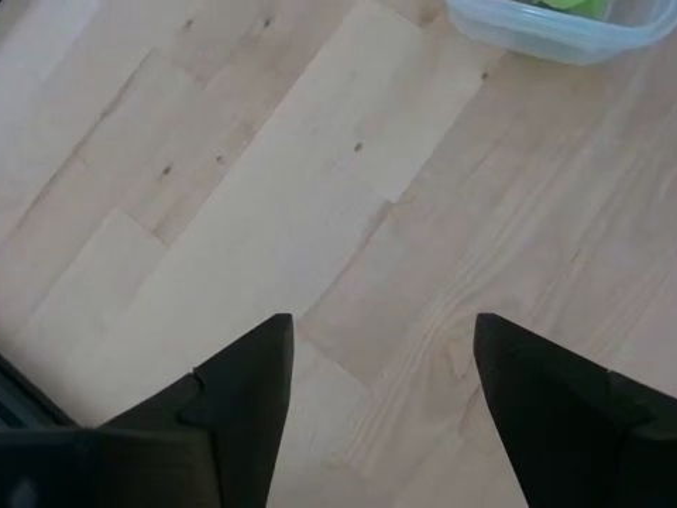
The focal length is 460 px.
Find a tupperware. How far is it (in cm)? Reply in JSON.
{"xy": [569, 26], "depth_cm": 21.4}
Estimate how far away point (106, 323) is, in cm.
26.8
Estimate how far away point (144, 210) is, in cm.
27.5
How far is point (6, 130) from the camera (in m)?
0.293
